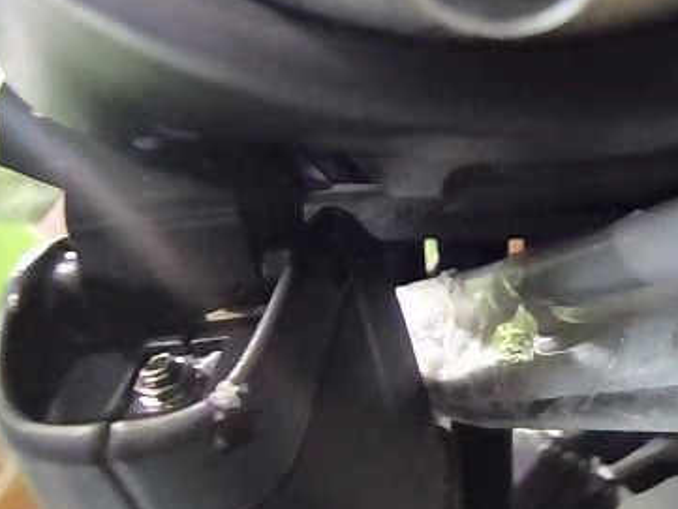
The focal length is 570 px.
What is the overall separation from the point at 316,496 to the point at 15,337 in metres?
0.036

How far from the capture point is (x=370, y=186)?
2.58 inches

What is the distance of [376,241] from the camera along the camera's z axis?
2.90 inches

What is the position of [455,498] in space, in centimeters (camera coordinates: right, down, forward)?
(2.0, 4.2, 9.2)

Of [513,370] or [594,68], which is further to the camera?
[513,370]

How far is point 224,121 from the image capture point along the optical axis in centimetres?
5.8

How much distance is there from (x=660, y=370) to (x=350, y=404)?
0.036 metres

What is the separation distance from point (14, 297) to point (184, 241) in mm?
21

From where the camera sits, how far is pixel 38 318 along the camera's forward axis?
70 millimetres

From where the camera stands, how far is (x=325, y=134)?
0.057 meters

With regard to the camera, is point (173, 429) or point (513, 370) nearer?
point (173, 429)

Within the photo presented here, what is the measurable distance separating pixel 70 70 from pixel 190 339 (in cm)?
2.8

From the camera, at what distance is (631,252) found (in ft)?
0.192

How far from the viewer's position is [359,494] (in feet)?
0.214

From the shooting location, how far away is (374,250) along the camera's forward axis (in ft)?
0.241

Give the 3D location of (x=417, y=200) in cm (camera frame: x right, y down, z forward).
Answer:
(0.9, -0.6, 6.7)

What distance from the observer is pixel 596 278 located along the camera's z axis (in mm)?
62

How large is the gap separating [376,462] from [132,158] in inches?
1.72

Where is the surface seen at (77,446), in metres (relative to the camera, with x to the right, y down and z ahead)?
(-0.023, 0.017, 0.055)

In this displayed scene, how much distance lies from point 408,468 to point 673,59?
58 millimetres
